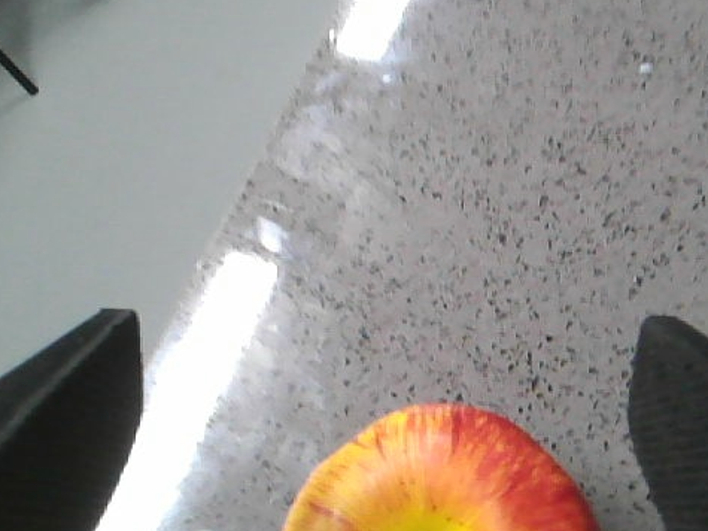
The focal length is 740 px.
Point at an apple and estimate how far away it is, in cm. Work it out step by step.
Location: (443, 482)
Opposite edges: (306, 484), (574, 484)
Size in pixels = 574 - 306 = 268 px
Actual size ≈ 5.6 cm
Depth = focal length * actual size / size in pixels = 740 * 5.6 / 268 = 15.5 cm
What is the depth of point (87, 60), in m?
1.517
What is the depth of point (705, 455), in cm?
9.1
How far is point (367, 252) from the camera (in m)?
0.249
